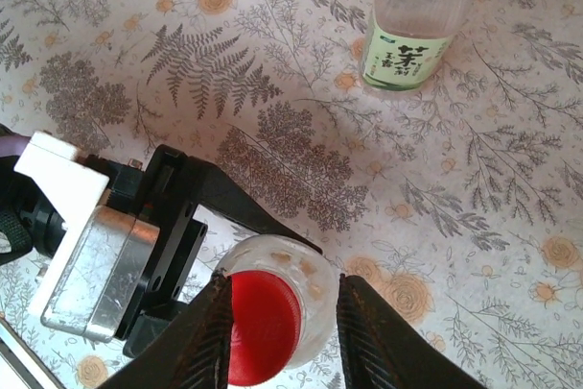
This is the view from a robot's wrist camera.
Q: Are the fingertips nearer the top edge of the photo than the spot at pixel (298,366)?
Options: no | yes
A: yes
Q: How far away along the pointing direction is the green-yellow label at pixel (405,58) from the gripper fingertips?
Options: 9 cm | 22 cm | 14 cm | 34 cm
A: 22 cm
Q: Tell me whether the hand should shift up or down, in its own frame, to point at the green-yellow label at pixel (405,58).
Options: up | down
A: up
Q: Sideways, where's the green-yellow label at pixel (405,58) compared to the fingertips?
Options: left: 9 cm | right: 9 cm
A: right: 9 cm
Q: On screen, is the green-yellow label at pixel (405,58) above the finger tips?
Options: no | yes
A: yes
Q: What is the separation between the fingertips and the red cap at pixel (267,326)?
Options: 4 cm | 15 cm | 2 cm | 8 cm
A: 2 cm
